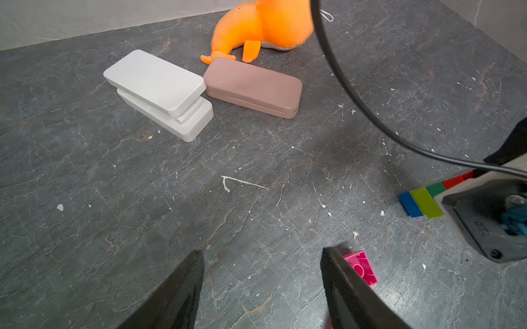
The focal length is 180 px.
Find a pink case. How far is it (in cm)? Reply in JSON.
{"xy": [257, 88], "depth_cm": 29.5}
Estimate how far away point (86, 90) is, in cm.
30.2
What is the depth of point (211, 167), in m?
0.264
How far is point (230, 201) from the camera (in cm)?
24.6
